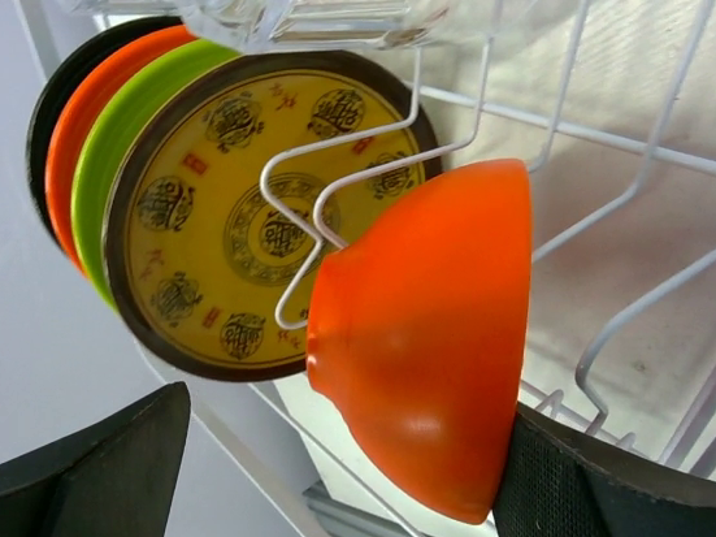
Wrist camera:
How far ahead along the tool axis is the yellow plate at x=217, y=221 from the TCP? 0.08 metres.
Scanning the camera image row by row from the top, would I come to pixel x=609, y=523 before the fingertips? No.
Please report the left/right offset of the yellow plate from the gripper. Left 0.04 metres.
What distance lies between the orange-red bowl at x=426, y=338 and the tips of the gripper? 0.05 metres.
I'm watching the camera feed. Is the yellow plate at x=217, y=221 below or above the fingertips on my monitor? Above.
